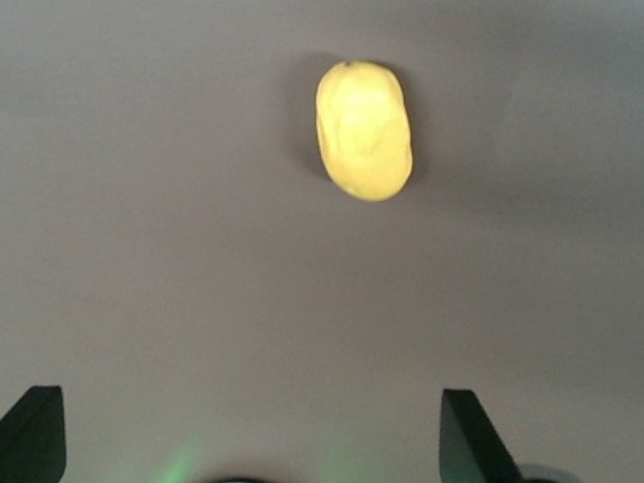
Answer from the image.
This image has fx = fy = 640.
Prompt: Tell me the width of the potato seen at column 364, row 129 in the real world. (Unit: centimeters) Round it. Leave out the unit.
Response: 5

